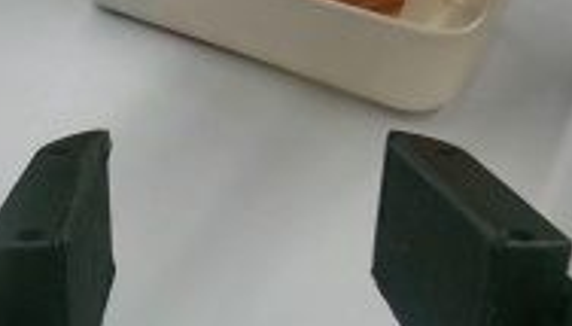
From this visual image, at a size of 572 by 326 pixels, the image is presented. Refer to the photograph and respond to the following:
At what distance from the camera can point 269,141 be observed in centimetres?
31.3

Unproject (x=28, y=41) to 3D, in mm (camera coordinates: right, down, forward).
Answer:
(-143, -67, 357)

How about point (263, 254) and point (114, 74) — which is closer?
point (263, 254)

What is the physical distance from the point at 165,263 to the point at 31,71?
148 mm

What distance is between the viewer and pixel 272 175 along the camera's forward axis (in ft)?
0.973

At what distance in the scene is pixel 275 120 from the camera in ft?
1.070

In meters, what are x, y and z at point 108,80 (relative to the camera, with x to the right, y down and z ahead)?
(-0.092, -0.042, 0.337)

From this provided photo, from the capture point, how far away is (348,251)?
0.268 metres

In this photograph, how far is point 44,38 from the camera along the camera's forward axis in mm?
359

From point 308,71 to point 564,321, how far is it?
0.268m

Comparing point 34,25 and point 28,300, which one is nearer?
point 28,300

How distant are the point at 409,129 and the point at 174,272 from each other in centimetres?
14.3

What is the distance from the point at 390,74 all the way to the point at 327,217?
0.263 ft

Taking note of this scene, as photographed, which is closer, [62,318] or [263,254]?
[62,318]

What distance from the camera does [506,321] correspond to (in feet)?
0.264

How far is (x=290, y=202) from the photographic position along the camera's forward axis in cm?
28.5

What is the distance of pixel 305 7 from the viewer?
313mm

